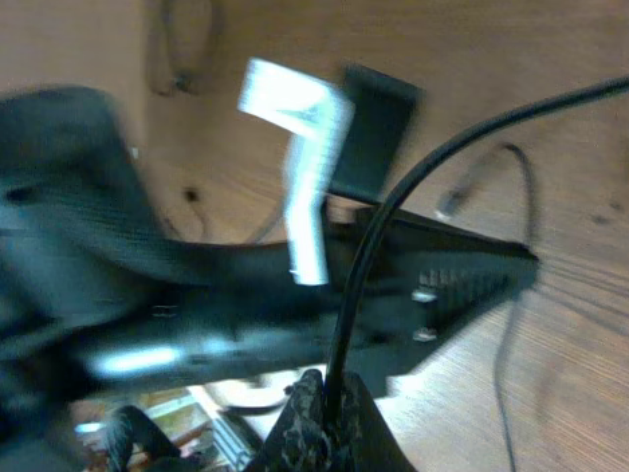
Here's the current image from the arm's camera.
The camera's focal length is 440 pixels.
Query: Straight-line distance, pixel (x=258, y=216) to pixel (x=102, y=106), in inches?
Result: 15.4 inches
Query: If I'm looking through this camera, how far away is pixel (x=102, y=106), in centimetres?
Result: 13.0 centimetres
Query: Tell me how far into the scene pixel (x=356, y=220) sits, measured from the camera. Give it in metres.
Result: 0.188 metres
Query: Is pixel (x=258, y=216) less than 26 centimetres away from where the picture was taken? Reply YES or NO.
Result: NO
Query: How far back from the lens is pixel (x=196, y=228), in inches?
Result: 26.4 inches
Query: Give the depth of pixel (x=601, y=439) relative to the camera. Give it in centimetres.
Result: 24.3 centimetres
